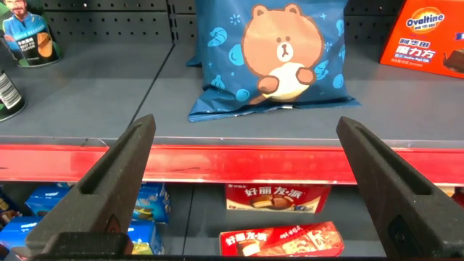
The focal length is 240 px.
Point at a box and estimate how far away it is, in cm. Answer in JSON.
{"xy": [313, 239], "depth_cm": 48.4}
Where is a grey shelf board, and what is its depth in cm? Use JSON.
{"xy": [213, 220], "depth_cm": 61.7}
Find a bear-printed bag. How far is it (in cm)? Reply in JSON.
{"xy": [270, 55], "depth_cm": 26.4}
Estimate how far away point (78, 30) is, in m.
0.47
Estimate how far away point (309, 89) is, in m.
0.28
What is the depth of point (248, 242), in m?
0.48
